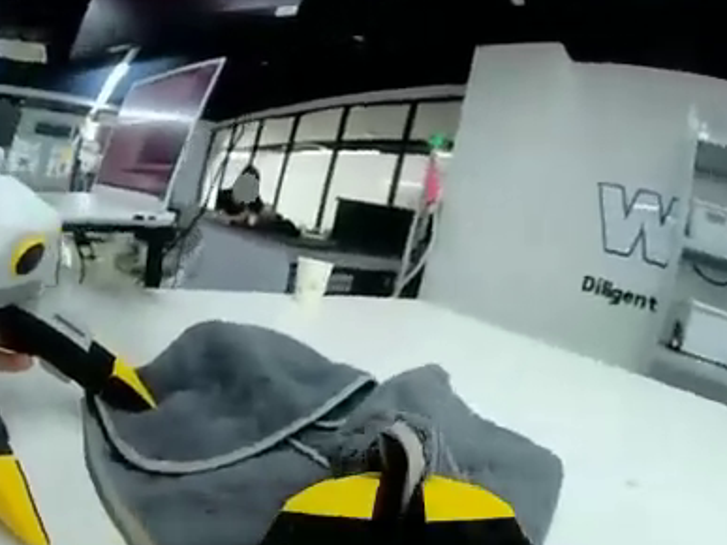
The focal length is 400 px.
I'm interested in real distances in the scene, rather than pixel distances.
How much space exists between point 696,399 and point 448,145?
3367mm

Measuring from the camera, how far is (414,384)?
0.292 metres

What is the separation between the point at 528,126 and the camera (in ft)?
8.450

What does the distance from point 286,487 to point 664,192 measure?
8.923 ft

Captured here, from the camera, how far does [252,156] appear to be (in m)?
5.927

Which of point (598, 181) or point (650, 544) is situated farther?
point (598, 181)

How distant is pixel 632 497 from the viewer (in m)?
0.251

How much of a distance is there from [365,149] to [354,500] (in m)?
4.558

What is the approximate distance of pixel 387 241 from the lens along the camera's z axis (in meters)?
3.527

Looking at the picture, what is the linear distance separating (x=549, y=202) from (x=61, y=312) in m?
2.759

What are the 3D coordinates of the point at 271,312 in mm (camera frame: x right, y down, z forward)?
(-154, 66, 652)

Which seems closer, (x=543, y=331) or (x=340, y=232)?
(x=543, y=331)

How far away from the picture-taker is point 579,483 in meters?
0.274

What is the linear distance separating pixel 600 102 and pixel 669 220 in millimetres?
968

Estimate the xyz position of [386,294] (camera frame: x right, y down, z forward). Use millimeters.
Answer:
(162, 156, 2864)

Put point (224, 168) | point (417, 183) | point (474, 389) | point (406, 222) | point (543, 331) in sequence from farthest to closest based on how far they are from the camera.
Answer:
point (224, 168) > point (417, 183) > point (406, 222) > point (543, 331) > point (474, 389)

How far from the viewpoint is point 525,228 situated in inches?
101.42

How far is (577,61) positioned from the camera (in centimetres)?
237.6

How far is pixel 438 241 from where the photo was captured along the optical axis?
114.11 inches

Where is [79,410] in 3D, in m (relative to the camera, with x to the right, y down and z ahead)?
(-0.219, 0.101, 0.235)

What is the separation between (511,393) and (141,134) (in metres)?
0.719

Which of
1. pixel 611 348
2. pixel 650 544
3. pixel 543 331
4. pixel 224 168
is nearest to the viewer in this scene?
pixel 650 544

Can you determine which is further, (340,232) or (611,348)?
(340,232)
